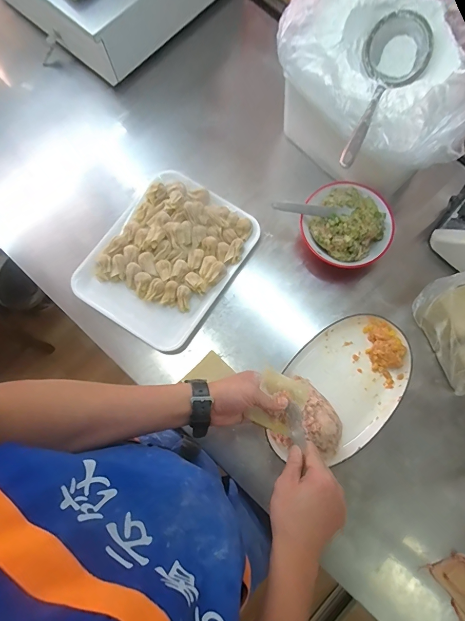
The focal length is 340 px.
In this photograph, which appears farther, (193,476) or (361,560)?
(361,560)

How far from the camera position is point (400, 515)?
0.69 m

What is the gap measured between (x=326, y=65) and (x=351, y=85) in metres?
0.05

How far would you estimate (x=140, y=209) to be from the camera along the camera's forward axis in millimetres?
742

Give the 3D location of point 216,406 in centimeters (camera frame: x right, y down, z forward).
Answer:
(-2.0, 12.9, 44.3)

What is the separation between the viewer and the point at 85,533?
243mm

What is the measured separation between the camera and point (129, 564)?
24.6 cm

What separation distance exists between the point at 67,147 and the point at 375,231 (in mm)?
945

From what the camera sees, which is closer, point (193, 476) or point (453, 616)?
point (193, 476)

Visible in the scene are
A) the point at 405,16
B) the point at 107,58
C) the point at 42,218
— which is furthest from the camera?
the point at 42,218

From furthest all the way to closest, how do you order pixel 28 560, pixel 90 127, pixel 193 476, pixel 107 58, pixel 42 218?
pixel 42 218, pixel 90 127, pixel 107 58, pixel 193 476, pixel 28 560

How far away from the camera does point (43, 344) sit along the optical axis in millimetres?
1490

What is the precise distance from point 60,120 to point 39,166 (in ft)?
0.60

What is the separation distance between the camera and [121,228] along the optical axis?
2.438 feet

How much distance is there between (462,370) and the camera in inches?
21.02

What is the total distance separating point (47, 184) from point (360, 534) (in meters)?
1.36

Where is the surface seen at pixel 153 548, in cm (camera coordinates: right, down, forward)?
(-6.8, 20.4, 27.3)

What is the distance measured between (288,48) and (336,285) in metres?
0.39

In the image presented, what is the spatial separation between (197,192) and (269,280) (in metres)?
0.23

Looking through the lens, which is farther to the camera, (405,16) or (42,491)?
(405,16)

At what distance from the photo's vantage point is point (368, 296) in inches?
26.67

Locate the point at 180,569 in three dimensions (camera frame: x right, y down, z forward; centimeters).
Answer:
(-4.5, 22.3, 27.1)

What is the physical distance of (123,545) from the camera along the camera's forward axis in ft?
0.85
